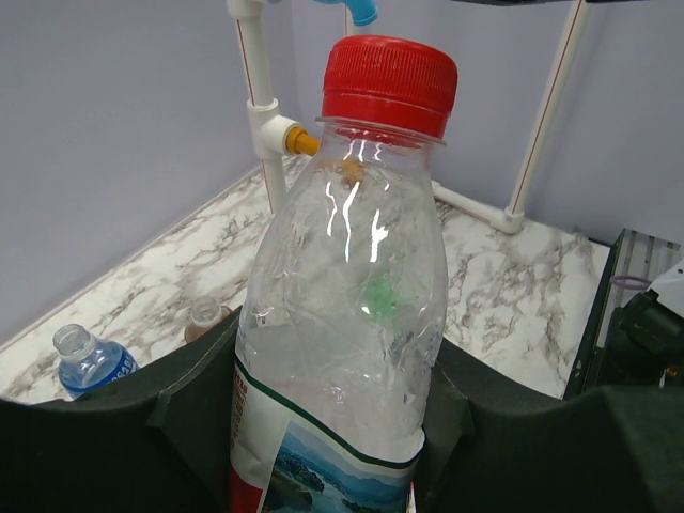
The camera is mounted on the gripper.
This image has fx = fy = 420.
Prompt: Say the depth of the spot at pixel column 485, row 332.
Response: around 62.5 cm

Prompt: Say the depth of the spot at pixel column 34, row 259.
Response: around 61.8 cm

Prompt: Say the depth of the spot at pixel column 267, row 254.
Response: around 10.3 cm

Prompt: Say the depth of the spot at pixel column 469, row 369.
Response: around 8.9 cm

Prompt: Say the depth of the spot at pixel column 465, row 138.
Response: around 83.7 cm

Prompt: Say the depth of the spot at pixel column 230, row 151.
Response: around 87.6 cm

